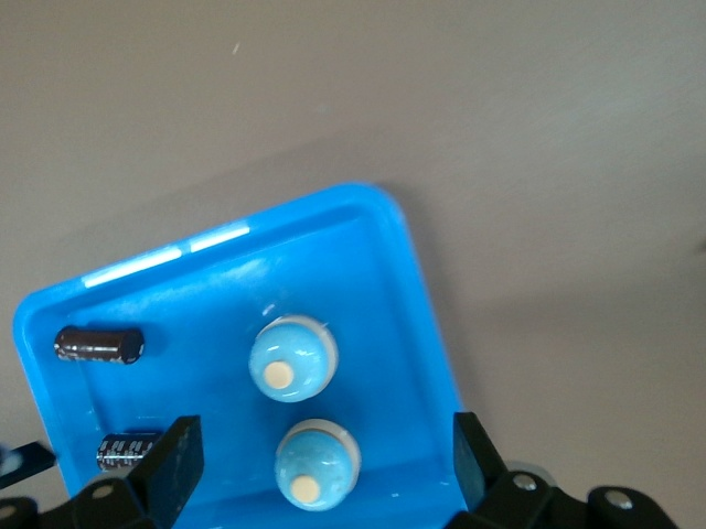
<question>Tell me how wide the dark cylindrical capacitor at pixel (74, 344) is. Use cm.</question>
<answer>around 2.3 cm</answer>
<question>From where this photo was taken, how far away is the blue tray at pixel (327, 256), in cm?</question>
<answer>around 32.2 cm</answer>
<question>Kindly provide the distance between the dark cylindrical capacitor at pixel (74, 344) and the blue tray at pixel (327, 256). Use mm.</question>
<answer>around 215 mm</answer>
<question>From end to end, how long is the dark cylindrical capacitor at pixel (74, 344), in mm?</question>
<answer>around 70 mm</answer>
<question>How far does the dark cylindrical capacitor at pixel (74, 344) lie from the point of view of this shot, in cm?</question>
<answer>around 33.7 cm</answer>
